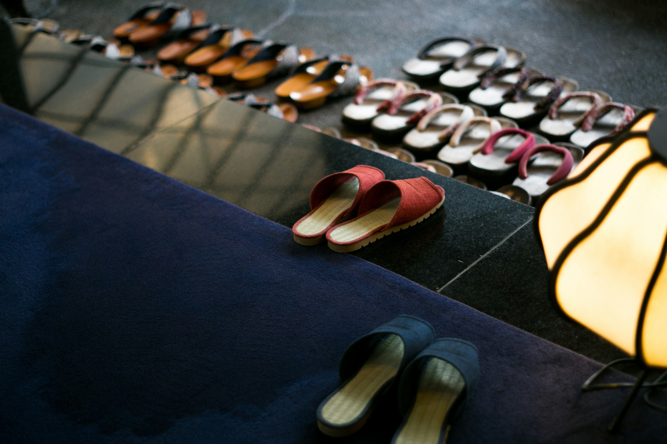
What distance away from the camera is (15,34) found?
2.97m

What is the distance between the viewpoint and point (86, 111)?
2.32 m

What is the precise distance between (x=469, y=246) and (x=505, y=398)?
0.47m

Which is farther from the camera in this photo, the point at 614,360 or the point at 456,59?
the point at 456,59

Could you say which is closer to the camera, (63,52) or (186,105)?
(186,105)

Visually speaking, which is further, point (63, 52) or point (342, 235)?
point (63, 52)

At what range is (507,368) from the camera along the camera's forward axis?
119cm

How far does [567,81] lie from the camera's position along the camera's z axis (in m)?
2.37

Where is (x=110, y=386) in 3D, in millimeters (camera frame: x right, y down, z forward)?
(-483, 355, 1280)

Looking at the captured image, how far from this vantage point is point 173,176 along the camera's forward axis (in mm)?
1910

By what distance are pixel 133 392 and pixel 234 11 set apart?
2.86 metres

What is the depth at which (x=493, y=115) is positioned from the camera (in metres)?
2.35

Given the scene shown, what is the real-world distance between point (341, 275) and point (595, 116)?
1.23 metres

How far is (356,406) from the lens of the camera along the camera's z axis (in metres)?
1.12

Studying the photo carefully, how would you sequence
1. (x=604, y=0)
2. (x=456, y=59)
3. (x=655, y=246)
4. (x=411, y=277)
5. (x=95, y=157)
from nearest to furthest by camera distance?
(x=655, y=246)
(x=411, y=277)
(x=95, y=157)
(x=456, y=59)
(x=604, y=0)

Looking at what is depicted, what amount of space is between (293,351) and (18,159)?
54.9 inches

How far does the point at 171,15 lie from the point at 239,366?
2.62 m

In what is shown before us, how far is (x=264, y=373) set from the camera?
1.26m

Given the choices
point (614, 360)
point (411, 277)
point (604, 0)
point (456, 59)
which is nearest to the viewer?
point (614, 360)

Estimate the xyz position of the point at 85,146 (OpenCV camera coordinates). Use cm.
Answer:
(-89, -27, 210)

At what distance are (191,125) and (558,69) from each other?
5.48ft

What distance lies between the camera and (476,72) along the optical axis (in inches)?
98.5

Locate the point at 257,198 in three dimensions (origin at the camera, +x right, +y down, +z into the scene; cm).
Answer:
(-23, -7, 178)
